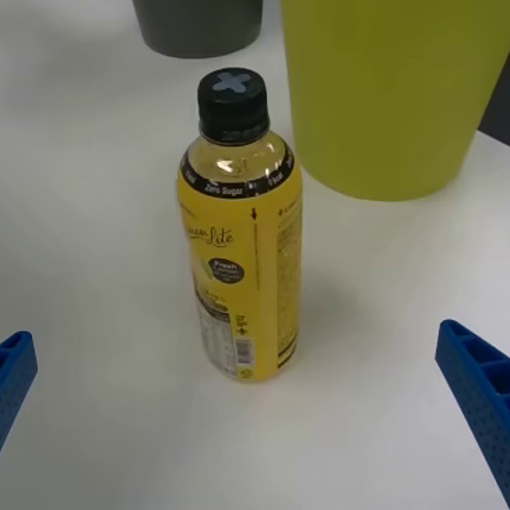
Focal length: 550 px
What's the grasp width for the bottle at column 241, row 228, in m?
0.059
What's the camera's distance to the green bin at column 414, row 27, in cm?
34.5
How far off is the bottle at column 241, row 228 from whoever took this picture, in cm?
25.5
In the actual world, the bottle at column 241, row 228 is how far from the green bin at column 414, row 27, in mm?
185
